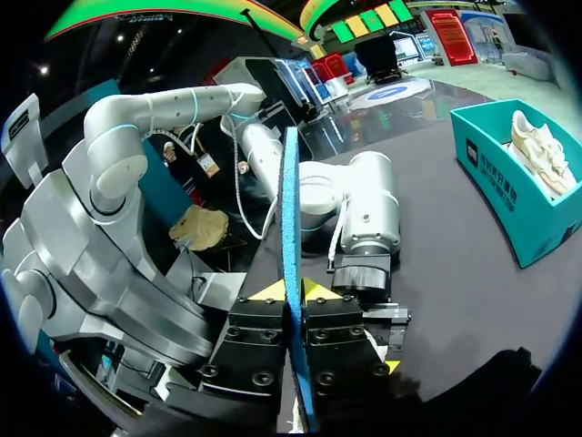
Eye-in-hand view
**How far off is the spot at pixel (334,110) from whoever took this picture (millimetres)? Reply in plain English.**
The camera is 4599 millimetres from the spot at pixel (334,110).

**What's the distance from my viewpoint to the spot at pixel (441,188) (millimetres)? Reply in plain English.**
It's about 356 millimetres away.

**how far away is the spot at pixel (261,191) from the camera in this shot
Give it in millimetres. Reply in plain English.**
It's about 1499 millimetres away.

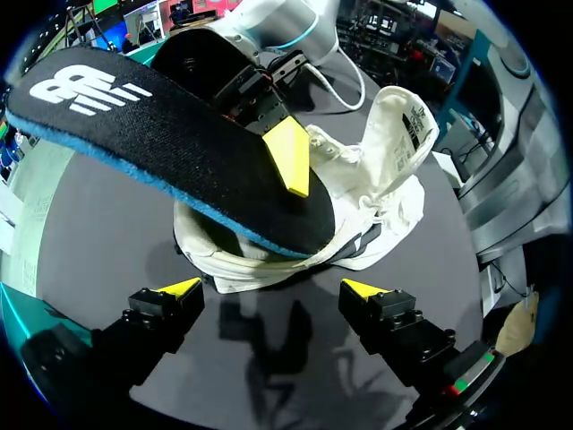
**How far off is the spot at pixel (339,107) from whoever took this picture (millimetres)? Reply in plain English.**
The camera is 357 millimetres from the spot at pixel (339,107).

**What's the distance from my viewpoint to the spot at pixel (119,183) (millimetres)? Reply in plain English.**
It's about 236 millimetres away.

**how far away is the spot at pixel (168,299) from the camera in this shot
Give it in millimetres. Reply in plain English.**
It's about 62 millimetres away.

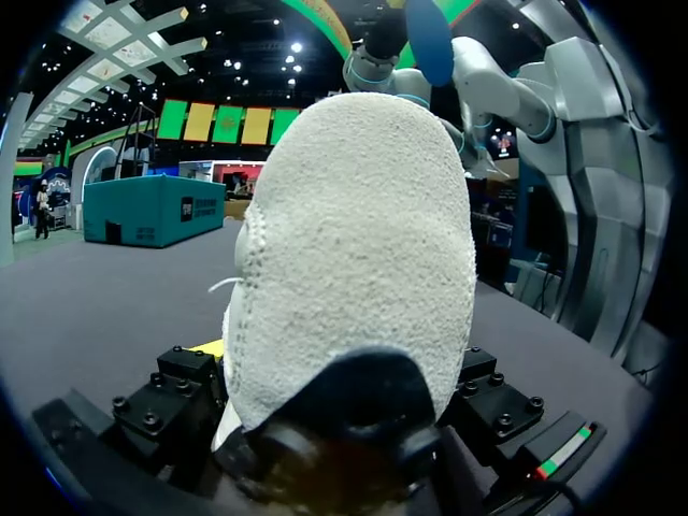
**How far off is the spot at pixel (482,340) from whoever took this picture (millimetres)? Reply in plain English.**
The camera is 169 millimetres from the spot at pixel (482,340).

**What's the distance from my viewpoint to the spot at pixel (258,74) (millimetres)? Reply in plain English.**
It's about 4316 millimetres away.

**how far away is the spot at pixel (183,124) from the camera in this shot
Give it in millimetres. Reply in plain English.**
It's about 4318 millimetres away.

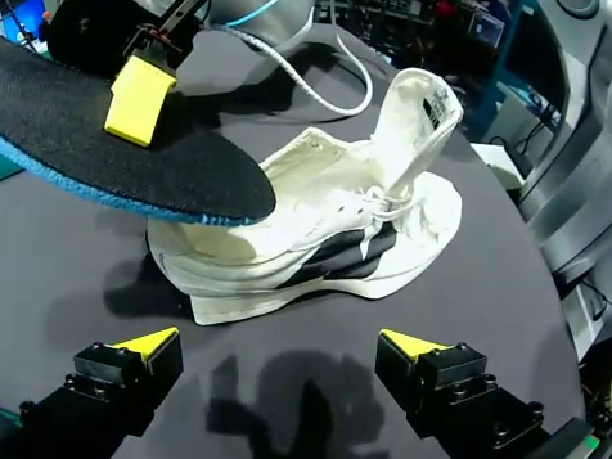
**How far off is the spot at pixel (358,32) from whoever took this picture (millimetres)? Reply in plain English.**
The camera is 1994 millimetres from the spot at pixel (358,32).

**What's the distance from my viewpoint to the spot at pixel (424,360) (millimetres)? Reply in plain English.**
It's about 73 millimetres away.

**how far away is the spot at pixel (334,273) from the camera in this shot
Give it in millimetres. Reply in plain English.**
It's about 197 millimetres away.

